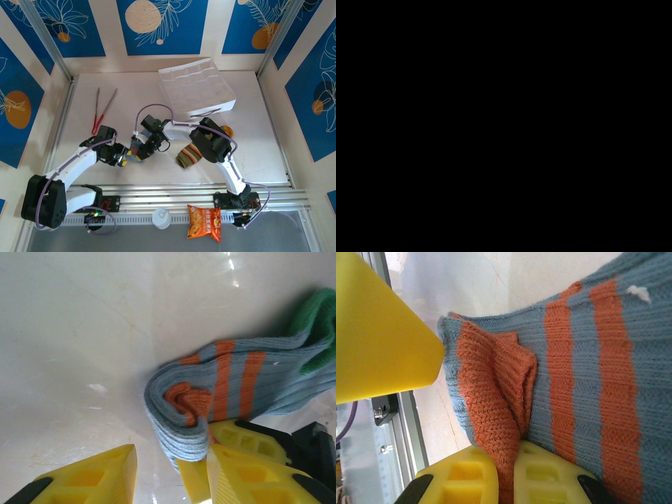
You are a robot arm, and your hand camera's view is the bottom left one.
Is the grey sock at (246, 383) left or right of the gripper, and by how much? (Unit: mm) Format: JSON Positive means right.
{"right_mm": 46}
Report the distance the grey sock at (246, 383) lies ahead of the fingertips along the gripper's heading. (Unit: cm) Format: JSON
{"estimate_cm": 4.2}
